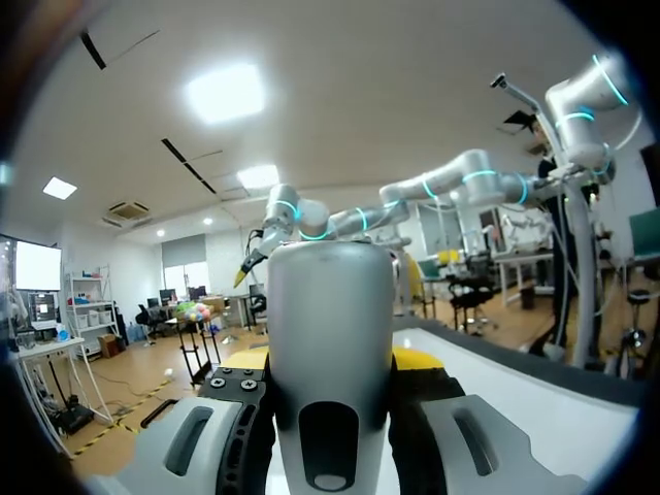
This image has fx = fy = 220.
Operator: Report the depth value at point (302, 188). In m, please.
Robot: 3.994 m
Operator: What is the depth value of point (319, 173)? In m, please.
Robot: 3.523 m
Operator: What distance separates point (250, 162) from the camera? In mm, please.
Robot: 2693 mm
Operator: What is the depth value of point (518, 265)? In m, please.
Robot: 2.659 m
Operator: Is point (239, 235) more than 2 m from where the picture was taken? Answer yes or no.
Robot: Yes
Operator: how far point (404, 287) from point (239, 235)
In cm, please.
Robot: 390.4 cm
